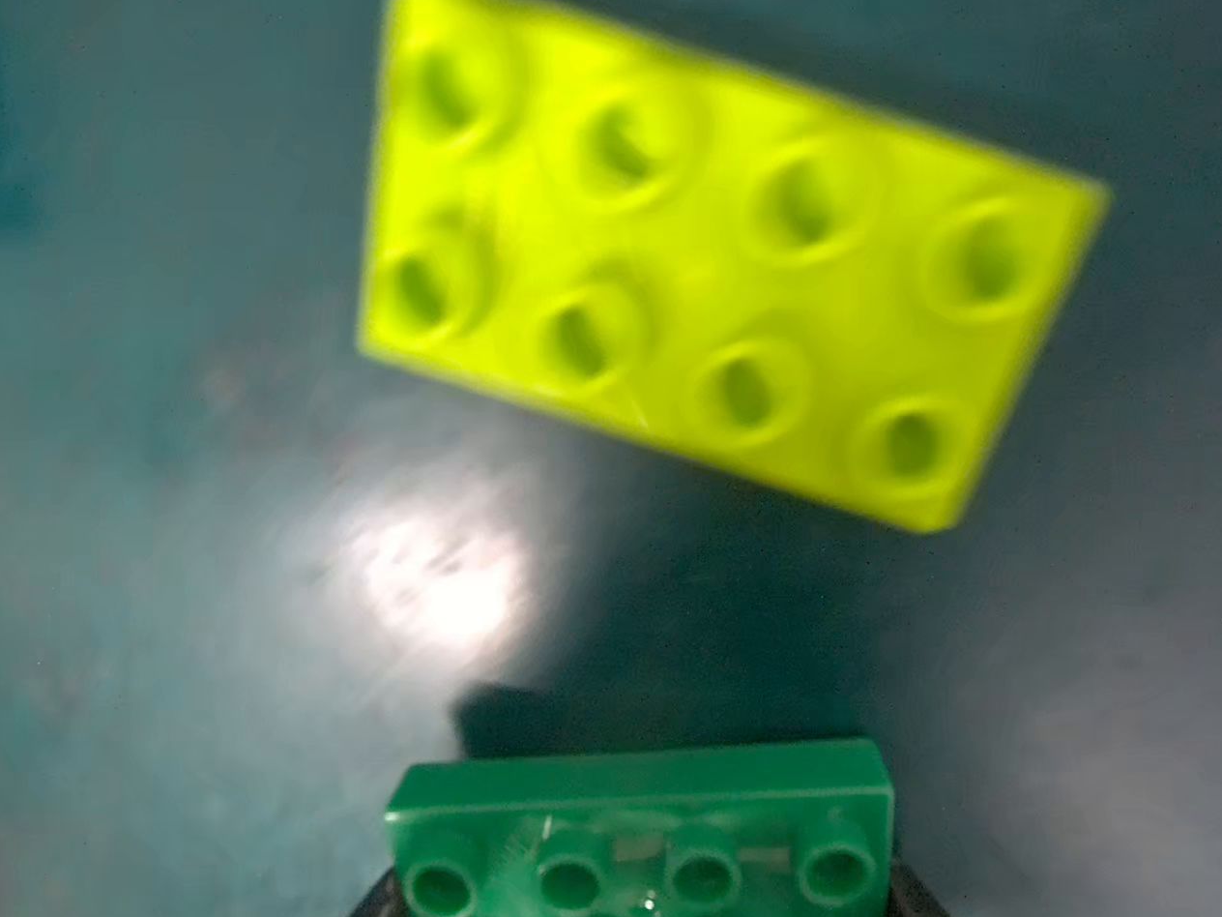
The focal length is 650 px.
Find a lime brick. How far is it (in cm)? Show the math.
Position in the image: (678, 251)
Edges: (375, 152), (1031, 362)
Span in pixels = sqrt((1031 - 375)^2 + (362 - 152)^2) = 689 px
Actual span ≈ 6.4 cm
Depth = focal length * actual span / span in pixels = 650 * 6.4 / 689 = 6.0 cm
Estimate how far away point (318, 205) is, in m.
0.076
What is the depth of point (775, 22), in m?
0.064
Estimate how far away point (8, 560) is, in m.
0.100
